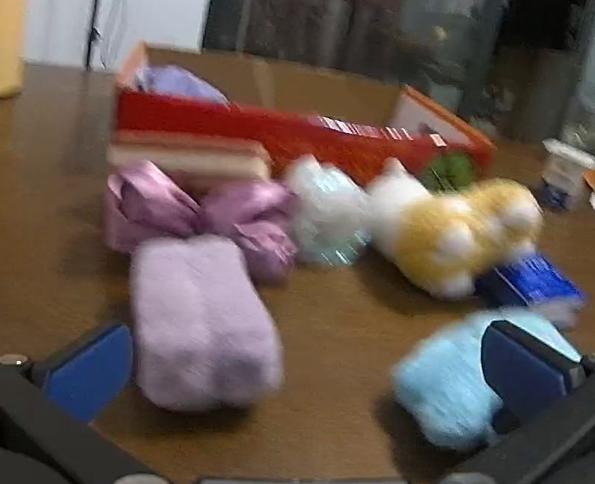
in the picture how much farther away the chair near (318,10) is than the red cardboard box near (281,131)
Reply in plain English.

About 94.5 cm.

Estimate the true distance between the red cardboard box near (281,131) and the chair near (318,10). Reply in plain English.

I get 107.6 cm.

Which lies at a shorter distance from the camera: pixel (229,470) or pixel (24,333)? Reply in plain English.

I'd say pixel (229,470).

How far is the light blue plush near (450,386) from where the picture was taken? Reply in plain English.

Roughly 22.6 cm from the viewpoint.

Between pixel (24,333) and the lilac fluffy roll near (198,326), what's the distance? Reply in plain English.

I'd say 9.8 cm.

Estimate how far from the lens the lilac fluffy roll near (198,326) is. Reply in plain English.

Its depth is about 21.4 cm.

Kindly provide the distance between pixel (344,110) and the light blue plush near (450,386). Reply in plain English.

Straight line: 48.4 cm.

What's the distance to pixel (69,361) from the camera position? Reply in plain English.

That's 10.8 cm.

